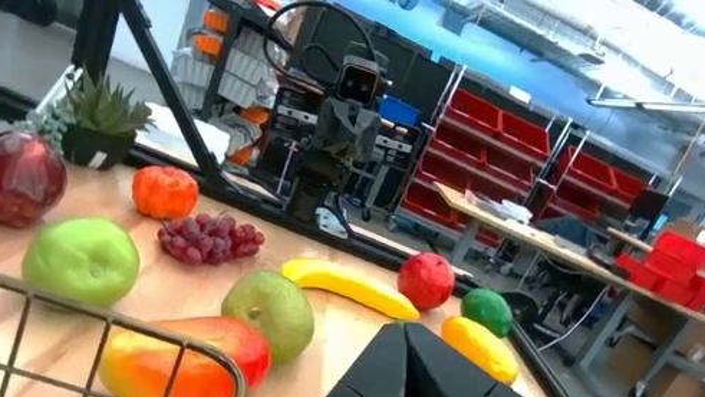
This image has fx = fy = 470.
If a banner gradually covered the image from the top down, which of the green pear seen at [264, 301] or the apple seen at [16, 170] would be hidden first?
the apple

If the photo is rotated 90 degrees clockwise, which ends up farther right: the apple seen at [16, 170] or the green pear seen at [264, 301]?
the apple

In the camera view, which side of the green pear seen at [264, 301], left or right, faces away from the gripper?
left

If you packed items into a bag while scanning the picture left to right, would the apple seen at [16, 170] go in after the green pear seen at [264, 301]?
no

